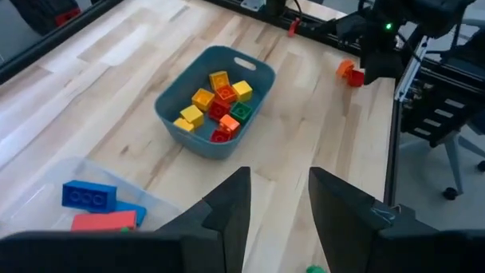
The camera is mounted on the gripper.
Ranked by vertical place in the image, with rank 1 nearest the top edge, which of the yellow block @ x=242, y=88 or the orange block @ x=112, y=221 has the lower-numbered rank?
The yellow block.
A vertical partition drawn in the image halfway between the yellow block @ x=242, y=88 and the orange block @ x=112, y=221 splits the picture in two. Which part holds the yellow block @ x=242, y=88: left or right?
Right.
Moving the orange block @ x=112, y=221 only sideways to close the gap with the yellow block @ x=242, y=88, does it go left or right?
Right.
